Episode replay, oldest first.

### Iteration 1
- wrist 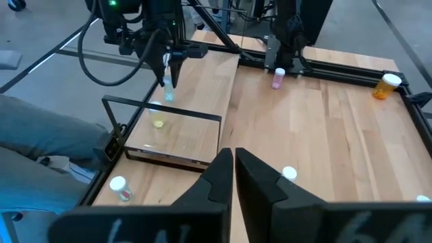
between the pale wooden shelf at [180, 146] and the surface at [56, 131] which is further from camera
The surface at [56, 131]
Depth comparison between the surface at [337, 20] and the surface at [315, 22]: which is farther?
The surface at [337, 20]

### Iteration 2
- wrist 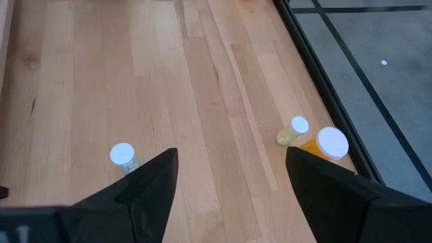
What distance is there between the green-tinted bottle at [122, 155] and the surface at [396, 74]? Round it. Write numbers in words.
Two hundred thirty-two centimetres
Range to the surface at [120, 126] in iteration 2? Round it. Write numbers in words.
Thirty-three centimetres
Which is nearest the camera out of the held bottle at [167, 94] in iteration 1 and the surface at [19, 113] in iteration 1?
The held bottle at [167, 94] in iteration 1
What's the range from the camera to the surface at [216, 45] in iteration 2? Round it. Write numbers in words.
Forty-four centimetres
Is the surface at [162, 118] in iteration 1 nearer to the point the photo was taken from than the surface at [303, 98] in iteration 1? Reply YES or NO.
YES
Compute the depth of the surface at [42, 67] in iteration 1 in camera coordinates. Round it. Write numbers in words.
Two hundred fourteen centimetres
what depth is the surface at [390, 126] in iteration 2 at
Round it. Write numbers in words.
One hundred fifty-six centimetres
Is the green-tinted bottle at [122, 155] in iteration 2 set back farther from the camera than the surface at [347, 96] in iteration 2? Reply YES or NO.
NO
